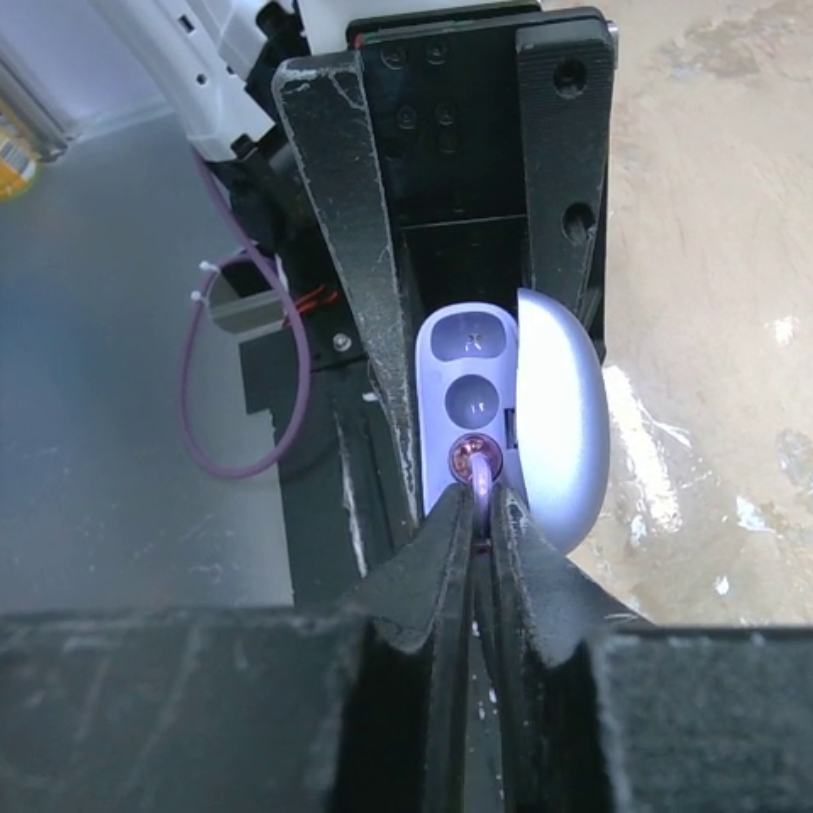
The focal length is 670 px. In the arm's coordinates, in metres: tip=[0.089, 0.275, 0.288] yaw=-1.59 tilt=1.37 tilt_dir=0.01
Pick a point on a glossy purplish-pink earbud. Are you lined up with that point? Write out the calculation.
Glossy purplish-pink earbud: at (476, 454)
Spot straight below the gripper: (558, 665)
Gap right in the image ~ -0.003 m
Gap up in the image ~ 0.015 m
Image right, in the arm's axes = (cos(yaw), sin(yaw)) = (cos(-1.59), sin(-1.59)) = (-0.019, -1.000)
Image up, in the arm's axes = (-sin(yaw), cos(yaw)) = (1.000, -0.019)
Move = gap right * image right + gap up * image up = -0.003 * (-0.019, -1.000) + 0.015 * (1.000, -0.019) = (0.015, 0.003) m
New position = tip + move = (0.089, 0.275) + (0.015, 0.003) = (0.104, 0.278) m
Length of the move = sqrt(0.015**2 + 0.003**2) = 0.015 m
Lined up (within 0.02 m)? 0.015 < 0.02, so yes
